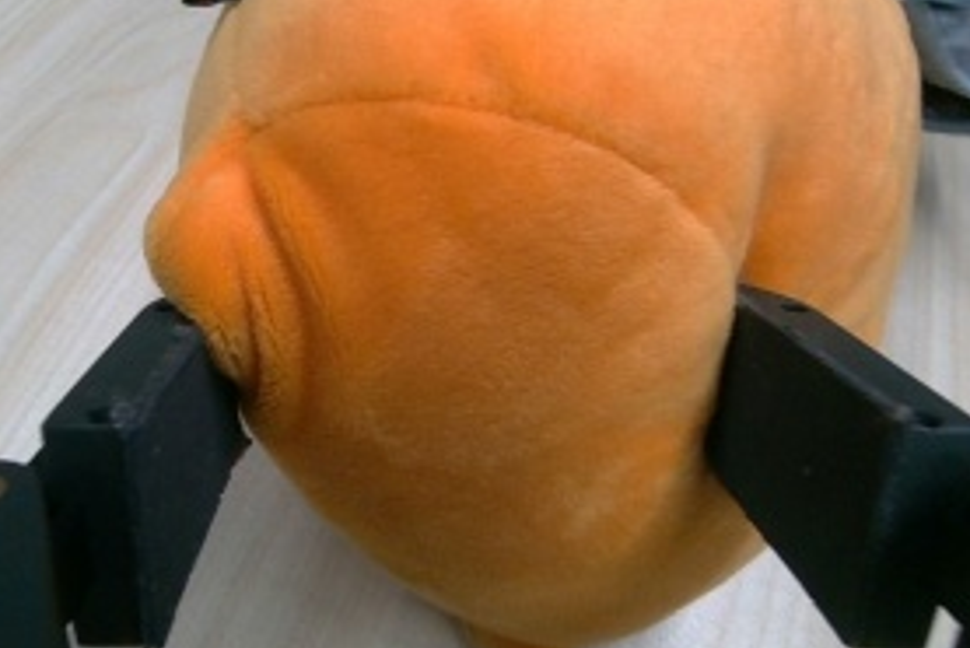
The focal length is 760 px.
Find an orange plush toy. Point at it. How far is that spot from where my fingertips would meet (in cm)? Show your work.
Where the fingertips would meet: at (467, 334), depth ≈ 11.4 cm
Orange plush toy: at (555, 117), depth ≈ 7.2 cm
Forward = object depth − fingertip depth = 7.2 − 11.4 = -4.2 cm
Right of the fingertips ≈ 0.5 cm
Down from the fingertips ≈ -2.3 cm
Total distance = √(forward² + right² + down²) = √((-4.2)² + 0.5² + (-2.3)²) = 4.8 cm
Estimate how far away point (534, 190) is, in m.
0.073
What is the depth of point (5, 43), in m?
0.229
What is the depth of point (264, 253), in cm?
8.2
